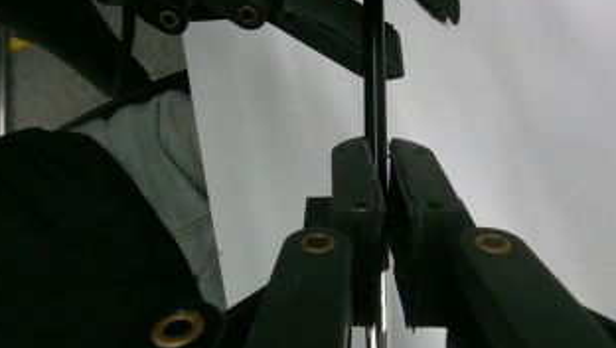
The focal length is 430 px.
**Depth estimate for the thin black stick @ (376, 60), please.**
about 9.1 cm

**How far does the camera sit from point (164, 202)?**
about 34.3 cm

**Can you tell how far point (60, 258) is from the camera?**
about 26.8 cm

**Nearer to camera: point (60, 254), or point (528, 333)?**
point (528, 333)

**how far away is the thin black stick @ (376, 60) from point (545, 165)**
about 13.1 cm

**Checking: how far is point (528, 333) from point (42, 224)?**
about 29.0 cm

